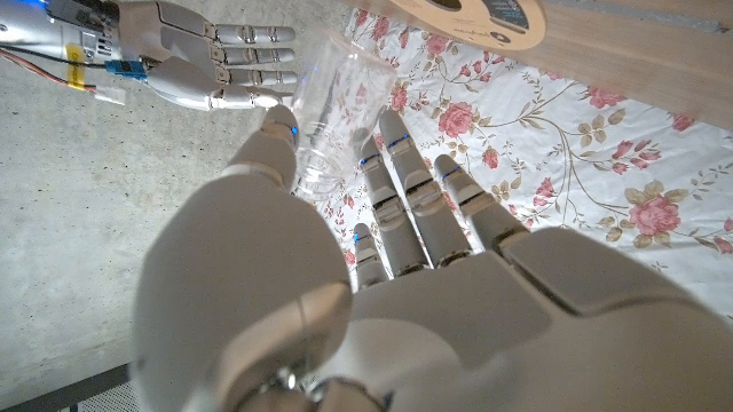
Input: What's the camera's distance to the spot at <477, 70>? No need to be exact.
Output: About 0.59 m.
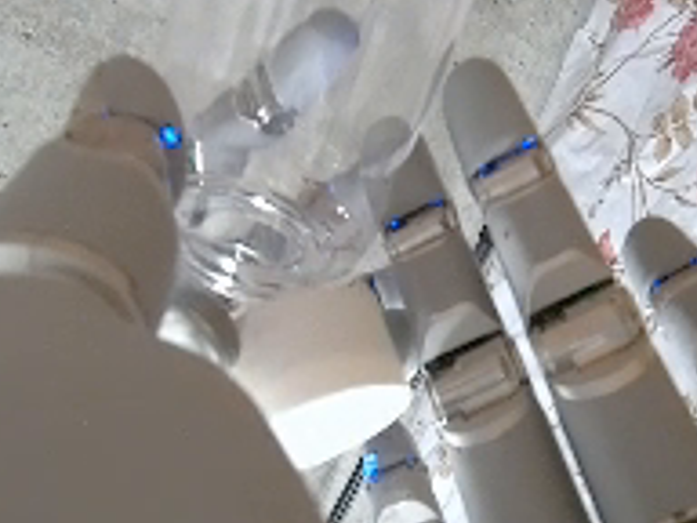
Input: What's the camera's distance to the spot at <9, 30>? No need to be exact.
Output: About 0.71 m.
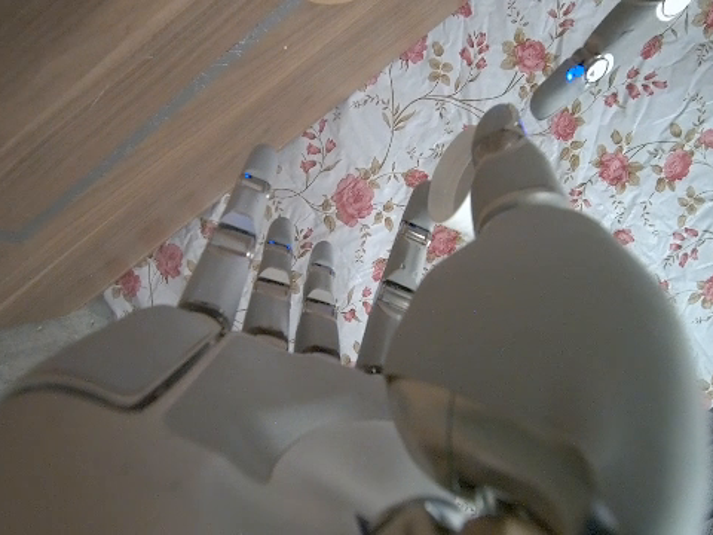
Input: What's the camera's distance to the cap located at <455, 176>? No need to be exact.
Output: About 0.13 m.
